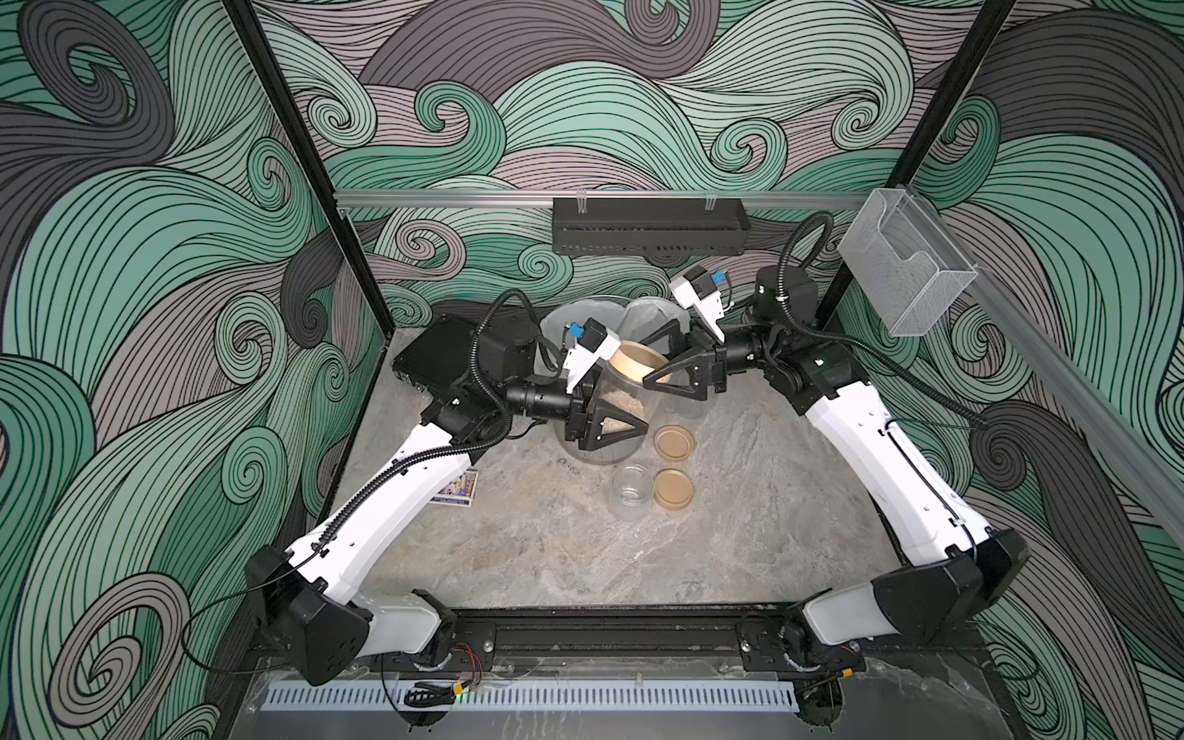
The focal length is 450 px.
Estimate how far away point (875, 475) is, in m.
0.459
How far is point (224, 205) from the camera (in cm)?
70.7
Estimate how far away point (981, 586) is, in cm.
38.9
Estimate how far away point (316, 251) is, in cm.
95.3
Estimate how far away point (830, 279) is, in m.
1.152
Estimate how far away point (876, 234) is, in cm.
87.0
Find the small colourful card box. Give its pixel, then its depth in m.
(461, 493), 0.911 m
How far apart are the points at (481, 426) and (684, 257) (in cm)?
79.3
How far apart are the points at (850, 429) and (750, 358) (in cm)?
13.8
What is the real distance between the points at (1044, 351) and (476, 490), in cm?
96.1
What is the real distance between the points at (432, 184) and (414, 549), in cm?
75.4
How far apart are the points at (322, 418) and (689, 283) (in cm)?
85.0
